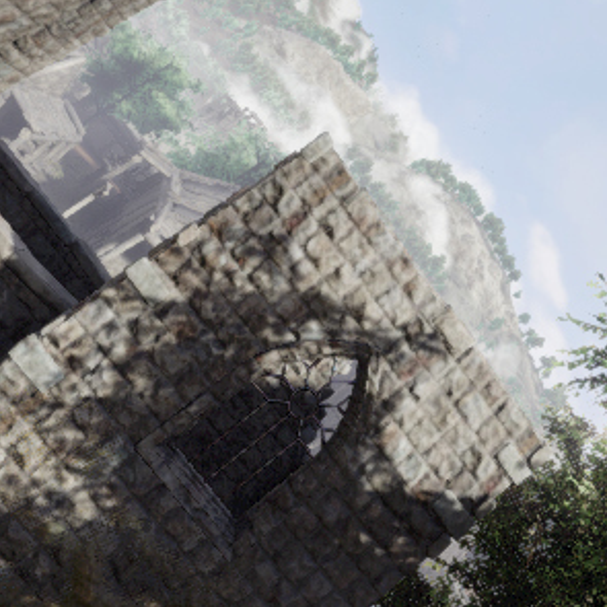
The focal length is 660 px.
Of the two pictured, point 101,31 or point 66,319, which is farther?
point 101,31

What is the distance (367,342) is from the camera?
32.2 feet

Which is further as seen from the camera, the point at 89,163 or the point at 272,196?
the point at 89,163

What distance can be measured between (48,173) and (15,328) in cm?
3605

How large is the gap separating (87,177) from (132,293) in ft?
138

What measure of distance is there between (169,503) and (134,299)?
2.83 meters

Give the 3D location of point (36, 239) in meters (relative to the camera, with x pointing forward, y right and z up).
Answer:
(13.68, -5.04, 1.35)

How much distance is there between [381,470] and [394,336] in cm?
196

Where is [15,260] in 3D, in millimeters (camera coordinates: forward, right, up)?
(10573, -4155, 740)

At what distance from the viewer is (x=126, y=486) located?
988 centimetres

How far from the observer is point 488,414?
397 inches

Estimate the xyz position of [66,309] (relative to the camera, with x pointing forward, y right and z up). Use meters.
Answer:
(10.72, -3.45, 0.01)

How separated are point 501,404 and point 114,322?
5.71 m

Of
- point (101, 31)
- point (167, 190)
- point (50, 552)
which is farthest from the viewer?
point (167, 190)

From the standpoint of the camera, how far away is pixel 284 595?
1025 cm

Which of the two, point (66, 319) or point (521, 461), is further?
point (521, 461)

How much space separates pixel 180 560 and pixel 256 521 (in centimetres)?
110

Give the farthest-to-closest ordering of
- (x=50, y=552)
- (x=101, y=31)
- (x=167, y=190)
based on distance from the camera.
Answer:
1. (x=167, y=190)
2. (x=101, y=31)
3. (x=50, y=552)

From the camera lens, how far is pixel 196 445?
1561cm

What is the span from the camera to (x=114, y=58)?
173ft

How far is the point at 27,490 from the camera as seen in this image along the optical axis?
9.79 meters

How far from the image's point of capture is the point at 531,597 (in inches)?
463

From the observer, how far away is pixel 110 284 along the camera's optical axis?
9514 mm
